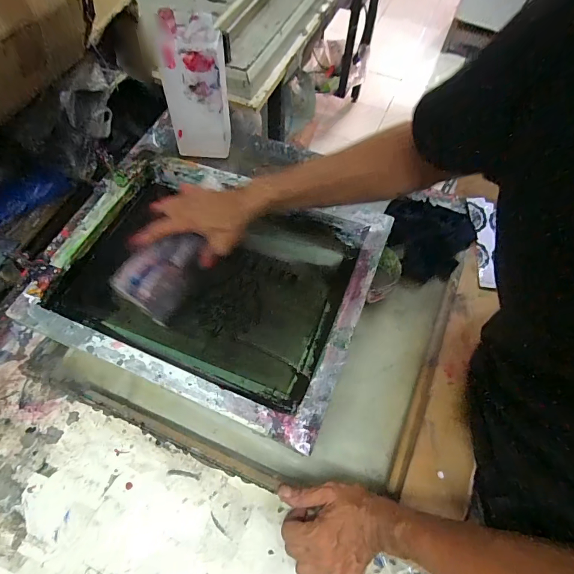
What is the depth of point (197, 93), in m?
0.573
